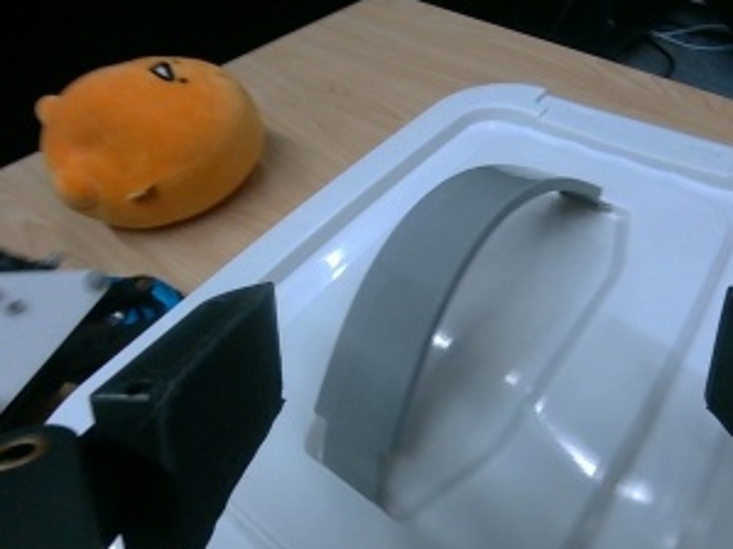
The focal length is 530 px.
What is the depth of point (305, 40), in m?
0.597
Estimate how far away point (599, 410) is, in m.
0.143
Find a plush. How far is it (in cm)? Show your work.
Position in the image: (150, 143)
Edges: (51, 175), (255, 107)
Apparent size = √((255 - 51)² + (175 - 107)²) = 215 px
Actual size ≈ 14.0 cm
Depth = focal length · actual size / apparent size = 530 · 14.0 / 215 = 34.5 cm
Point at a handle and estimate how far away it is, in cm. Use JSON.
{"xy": [400, 305], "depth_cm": 12.5}
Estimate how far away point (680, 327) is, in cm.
15.7
